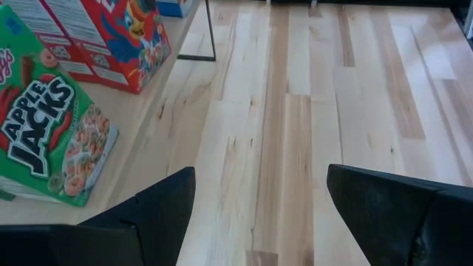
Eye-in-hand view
the thin black shelf leg at (194, 58) offset from the jaw tips along pointing direction (metres) ... 0.422
the red box at (68, 52) offset from the jaw tips along pointing direction (metres) ... 0.130
the red box at (68, 52) left-right relation to gripper ... left
the thin black shelf leg at (194, 58) lateral offset from jaws (metres; count left as positive) ... +0.103
Wrist camera up/down from the gripper's centerline toward the red box at (68, 52) ... up
